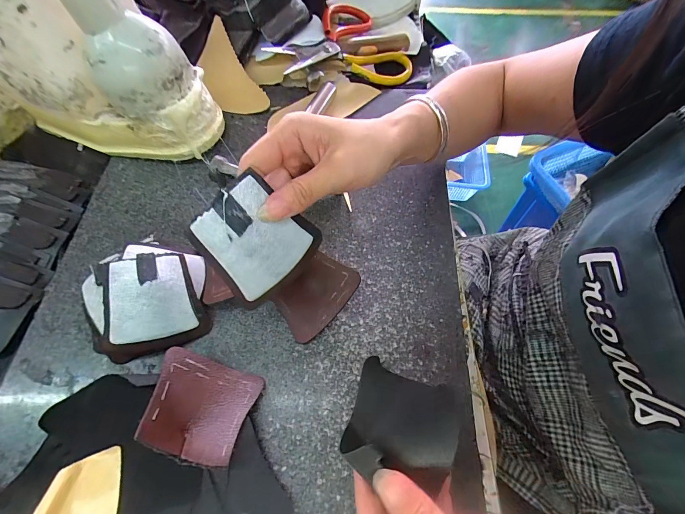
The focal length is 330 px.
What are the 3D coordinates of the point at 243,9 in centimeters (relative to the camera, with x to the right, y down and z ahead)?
(-12.6, -31.9, 42.7)

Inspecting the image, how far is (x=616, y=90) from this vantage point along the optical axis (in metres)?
0.226

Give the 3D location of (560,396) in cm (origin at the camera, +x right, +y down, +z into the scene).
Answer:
(19.7, 12.6, 29.3)

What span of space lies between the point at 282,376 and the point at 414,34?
532mm

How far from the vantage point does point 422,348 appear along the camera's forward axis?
29.2 cm

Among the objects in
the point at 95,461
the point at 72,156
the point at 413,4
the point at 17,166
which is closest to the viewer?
the point at 95,461

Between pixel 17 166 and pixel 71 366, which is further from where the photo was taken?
pixel 17 166

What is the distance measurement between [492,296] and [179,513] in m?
0.372

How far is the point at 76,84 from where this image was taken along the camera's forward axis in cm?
34.0

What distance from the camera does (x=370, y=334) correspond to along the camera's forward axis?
29.8cm

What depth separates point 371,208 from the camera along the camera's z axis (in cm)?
36.0

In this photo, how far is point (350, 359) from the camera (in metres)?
0.288

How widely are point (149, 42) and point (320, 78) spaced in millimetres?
200

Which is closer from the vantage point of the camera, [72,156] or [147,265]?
[147,265]

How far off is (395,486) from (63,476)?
21.4 cm

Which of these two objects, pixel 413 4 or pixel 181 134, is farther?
pixel 413 4

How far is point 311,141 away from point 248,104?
266 mm

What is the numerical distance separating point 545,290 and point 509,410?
0.146 m

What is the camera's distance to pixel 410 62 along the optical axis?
48.9cm

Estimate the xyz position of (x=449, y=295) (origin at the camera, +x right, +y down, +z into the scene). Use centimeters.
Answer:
(10.4, 3.7, 31.4)

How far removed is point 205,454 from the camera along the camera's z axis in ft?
0.719

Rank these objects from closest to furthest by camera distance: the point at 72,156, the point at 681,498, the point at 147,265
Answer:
1. the point at 681,498
2. the point at 147,265
3. the point at 72,156

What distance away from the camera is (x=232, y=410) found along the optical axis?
0.835ft
